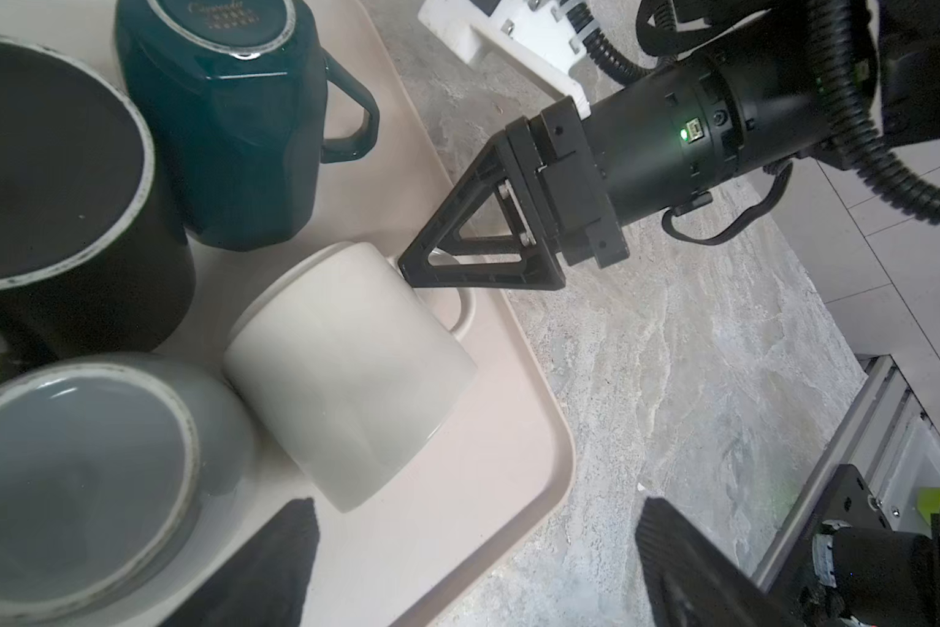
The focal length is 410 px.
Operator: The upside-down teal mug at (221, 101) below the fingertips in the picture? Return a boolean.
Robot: False.
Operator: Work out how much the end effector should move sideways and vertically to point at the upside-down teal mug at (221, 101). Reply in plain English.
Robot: It needs 9.1 centimetres to the left and 7.4 centimetres up.
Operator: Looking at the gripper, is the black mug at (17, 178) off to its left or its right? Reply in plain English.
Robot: Easy: left.
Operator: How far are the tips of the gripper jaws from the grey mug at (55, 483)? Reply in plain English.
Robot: About 9.9 centimetres from the grey mug at (55, 483).
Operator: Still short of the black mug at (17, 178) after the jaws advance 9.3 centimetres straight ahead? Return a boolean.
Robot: False
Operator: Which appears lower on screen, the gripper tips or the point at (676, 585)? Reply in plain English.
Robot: The point at (676, 585) is lower in the photo.
